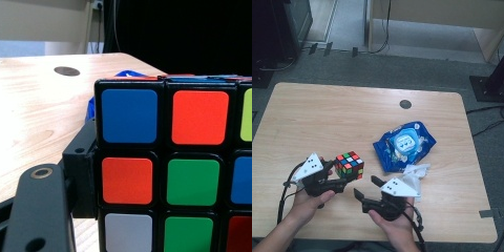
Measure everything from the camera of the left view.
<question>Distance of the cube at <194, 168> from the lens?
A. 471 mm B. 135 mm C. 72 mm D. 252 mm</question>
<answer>C. 72 mm</answer>
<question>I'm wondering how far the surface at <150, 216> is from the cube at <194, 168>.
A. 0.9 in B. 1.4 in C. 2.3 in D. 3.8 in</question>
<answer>A. 0.9 in</answer>
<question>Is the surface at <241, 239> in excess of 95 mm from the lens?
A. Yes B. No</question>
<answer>B. No</answer>
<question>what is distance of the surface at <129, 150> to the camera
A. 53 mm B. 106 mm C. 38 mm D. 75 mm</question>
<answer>D. 75 mm</answer>
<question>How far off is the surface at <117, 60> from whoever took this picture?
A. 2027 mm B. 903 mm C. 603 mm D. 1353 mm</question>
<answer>C. 603 mm</answer>
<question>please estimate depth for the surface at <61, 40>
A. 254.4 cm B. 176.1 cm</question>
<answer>B. 176.1 cm</answer>
